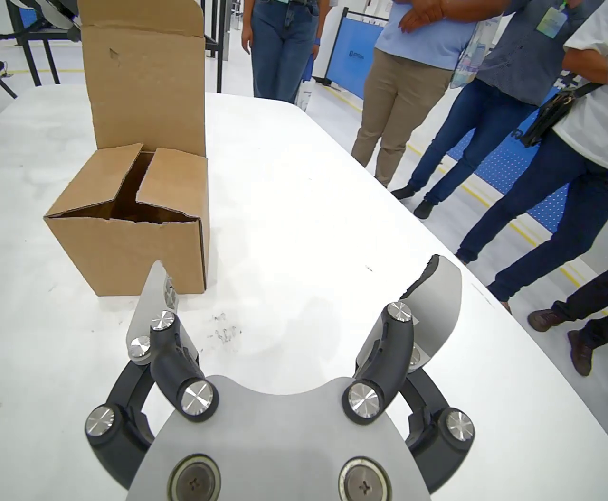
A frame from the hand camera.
1. between the spot at [60, 134] and the spot at [486, 95] which is further from camera
The spot at [486, 95].
2. What's the camera depth reading for the spot at [385, 347], in cm? A rough figure will do.
Approx. 7 cm.
3. Quick check: how far is the spot at [83, 208] from the spot at [60, 134], in cm? A rough figure will do.
Approx. 30 cm.
4. When you look at this picture and think about how far things are from the camera, which would you say is nearer, the spot at [99, 421] or the spot at [507, 362]?
The spot at [99, 421].
5. Tell me the distance from the camera to the spot at [300, 360]. (in cm) A rough figure will do.
Approx. 17 cm.
6. Can you estimate how far the spot at [300, 360] is from the spot at [385, 347], in cm? A rough figure will do.
Approx. 12 cm.
7. Given 6 cm, is the spot at [83, 208] nearer the camera than that?
No.
